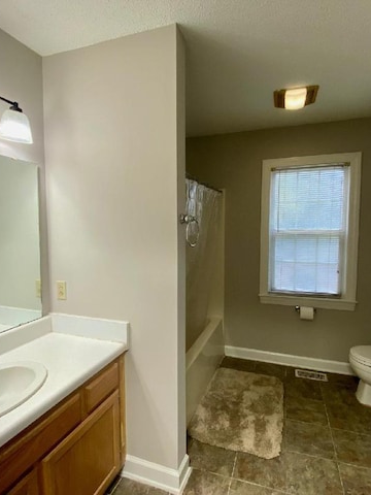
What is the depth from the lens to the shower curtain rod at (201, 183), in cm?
231.3
